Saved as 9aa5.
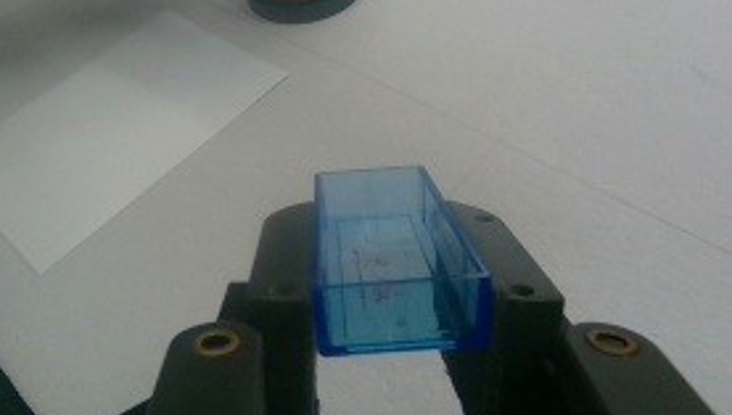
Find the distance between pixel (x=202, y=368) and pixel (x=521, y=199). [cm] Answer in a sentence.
It comes to 18.5 centimetres.
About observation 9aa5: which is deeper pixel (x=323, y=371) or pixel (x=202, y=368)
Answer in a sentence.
It's pixel (x=323, y=371).
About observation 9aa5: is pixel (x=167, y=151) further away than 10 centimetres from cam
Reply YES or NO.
YES
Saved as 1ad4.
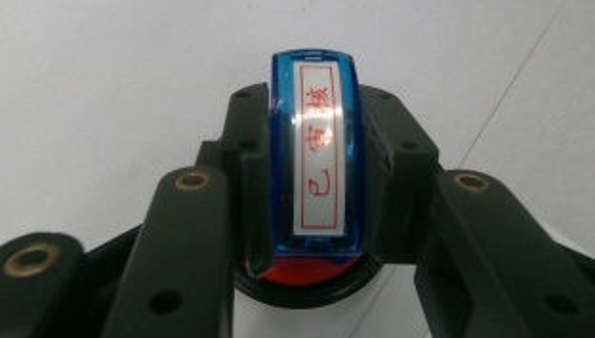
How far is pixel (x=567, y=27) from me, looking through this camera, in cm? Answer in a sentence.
Its depth is about 17.6 centimetres.
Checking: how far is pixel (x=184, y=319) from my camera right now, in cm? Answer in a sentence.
It's roughly 5.1 centimetres from the lens.
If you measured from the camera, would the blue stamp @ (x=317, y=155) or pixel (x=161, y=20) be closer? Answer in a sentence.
It's the blue stamp @ (x=317, y=155).
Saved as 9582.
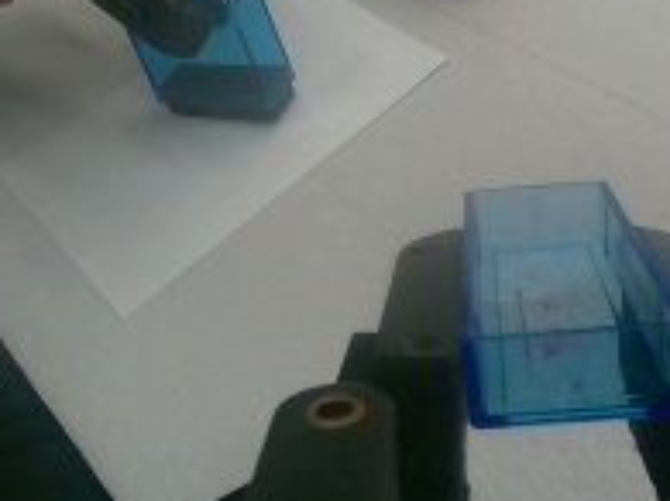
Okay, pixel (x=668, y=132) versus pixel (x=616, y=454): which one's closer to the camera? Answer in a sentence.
It looks like pixel (x=616, y=454) is nearer.
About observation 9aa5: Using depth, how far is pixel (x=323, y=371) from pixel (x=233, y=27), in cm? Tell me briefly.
approx 20.8 centimetres
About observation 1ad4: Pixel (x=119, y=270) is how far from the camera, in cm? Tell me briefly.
Approximately 7.3 centimetres.
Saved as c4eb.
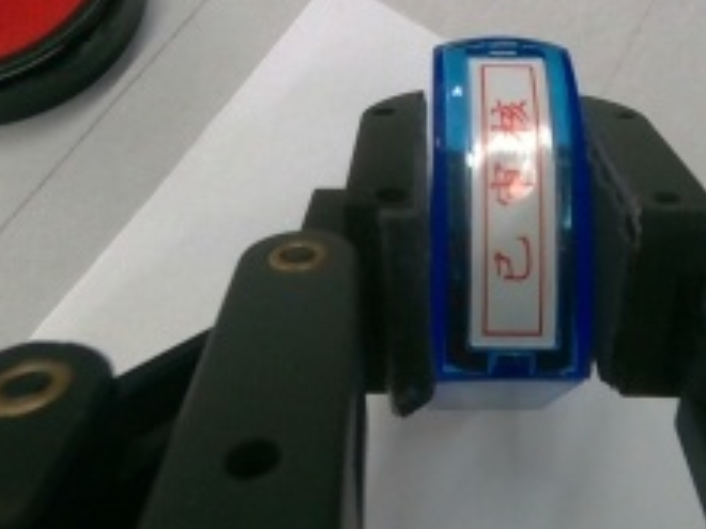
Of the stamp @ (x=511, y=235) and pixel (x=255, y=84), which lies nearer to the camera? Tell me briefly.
the stamp @ (x=511, y=235)
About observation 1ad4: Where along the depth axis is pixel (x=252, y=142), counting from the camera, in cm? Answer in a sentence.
Its depth is about 8.8 centimetres.
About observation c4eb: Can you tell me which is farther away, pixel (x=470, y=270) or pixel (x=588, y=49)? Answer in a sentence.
Pixel (x=588, y=49), it's more distant.
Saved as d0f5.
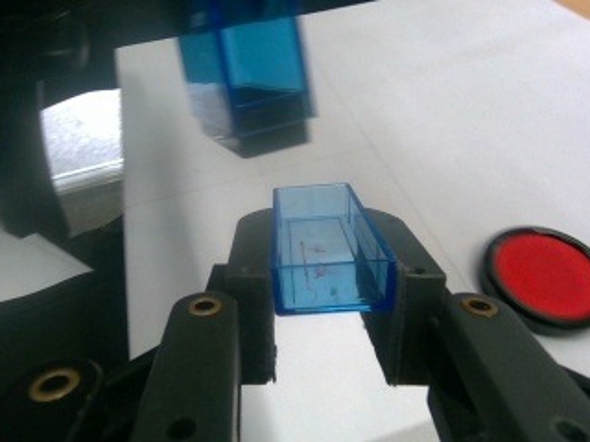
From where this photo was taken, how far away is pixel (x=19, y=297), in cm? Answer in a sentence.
I'd estimate 26.6 centimetres.
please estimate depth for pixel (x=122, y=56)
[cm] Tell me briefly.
Roughly 43.2 centimetres.
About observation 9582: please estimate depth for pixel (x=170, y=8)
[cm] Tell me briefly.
Roughly 25.4 centimetres.
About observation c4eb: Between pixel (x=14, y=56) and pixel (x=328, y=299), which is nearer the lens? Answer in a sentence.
Pixel (x=328, y=299) is closer.
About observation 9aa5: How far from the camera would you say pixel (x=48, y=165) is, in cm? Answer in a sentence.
It's roughly 26.5 centimetres from the lens.
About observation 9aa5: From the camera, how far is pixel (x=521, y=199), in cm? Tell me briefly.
Somewhere near 23.1 centimetres.
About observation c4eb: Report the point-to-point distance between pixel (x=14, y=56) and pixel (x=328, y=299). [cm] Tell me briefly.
10.5 centimetres
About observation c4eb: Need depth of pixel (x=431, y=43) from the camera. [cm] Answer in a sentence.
Pixel (x=431, y=43) sits about 16.3 centimetres away.
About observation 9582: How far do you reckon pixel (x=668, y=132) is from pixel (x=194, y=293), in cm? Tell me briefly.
Looks like 16.3 centimetres.
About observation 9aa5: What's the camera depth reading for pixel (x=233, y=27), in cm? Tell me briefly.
Depth: 31.7 centimetres.
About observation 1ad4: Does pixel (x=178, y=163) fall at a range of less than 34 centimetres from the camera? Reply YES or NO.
YES
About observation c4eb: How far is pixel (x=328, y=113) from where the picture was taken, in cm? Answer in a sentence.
The camera is 15.6 centimetres from pixel (x=328, y=113).
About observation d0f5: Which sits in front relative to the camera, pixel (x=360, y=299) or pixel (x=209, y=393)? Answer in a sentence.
Pixel (x=209, y=393) is nearer.
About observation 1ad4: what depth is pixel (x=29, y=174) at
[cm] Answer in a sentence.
Pixel (x=29, y=174) sits about 14.8 centimetres away.
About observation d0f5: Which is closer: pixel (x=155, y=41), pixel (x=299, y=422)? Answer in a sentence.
That's pixel (x=299, y=422).
